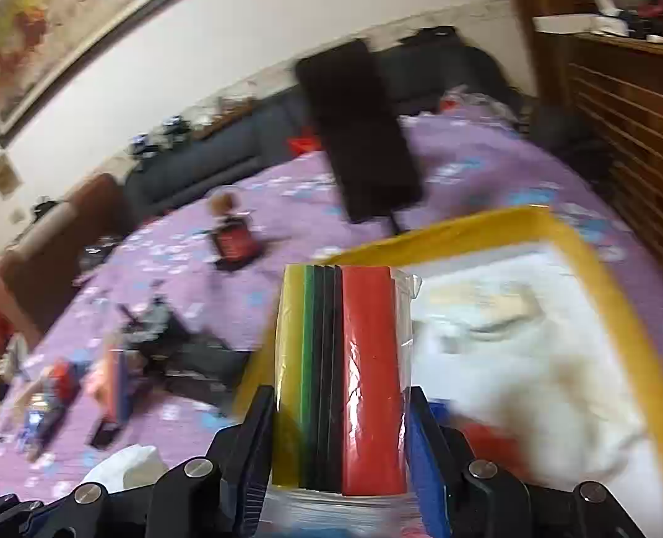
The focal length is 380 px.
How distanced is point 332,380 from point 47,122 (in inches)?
99.50

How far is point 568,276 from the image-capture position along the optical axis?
0.805ft

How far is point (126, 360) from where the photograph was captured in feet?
1.004

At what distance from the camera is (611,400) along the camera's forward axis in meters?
0.161

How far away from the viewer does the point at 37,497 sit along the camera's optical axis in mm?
258

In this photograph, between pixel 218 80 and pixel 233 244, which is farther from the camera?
pixel 218 80

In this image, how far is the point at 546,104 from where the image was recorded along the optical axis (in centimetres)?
112.5

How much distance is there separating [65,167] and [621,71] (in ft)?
8.760

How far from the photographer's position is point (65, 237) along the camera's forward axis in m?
1.474

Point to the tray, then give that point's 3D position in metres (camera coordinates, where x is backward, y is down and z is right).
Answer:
(645, 357), at (-0.140, 0.042, 0.159)

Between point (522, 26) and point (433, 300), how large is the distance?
1.591m

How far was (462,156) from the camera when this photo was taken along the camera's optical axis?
18.40 inches

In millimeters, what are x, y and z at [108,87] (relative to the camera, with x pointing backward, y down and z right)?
(-1631, -1005, -1200)

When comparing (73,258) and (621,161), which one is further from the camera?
(73,258)

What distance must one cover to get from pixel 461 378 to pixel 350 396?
139mm

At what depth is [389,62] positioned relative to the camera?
56.10 inches

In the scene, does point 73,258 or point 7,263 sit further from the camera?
point 73,258

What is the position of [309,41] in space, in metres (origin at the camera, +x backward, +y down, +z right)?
(-1.539, -1.059, -0.104)
